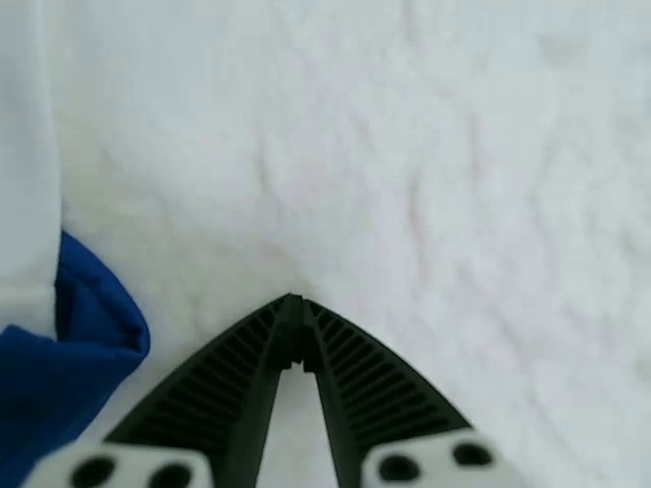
point column 184, row 371 ↔ point column 74, row 454 distance (inches) = 1.0
point column 74, row 454 depth from viewpoint (inches) = 2.9
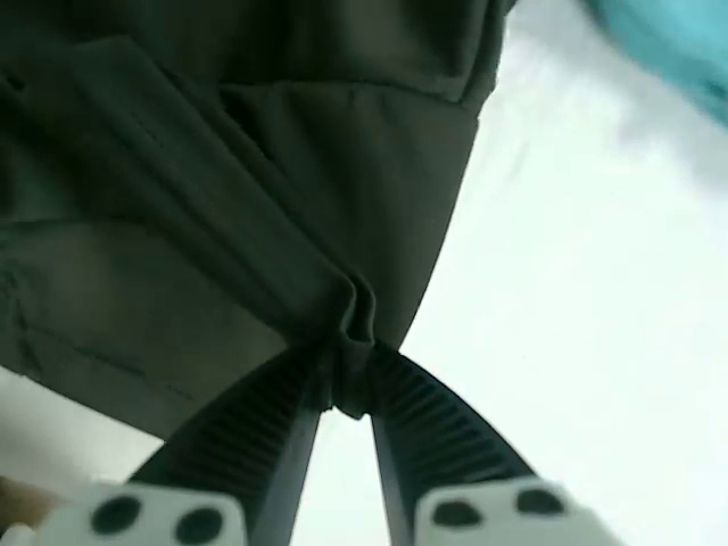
point column 208, row 61 ↔ point column 446, row 69 distance (inches) = 3.0
point column 549, row 472 depth from viewpoint (inches) = 9.0
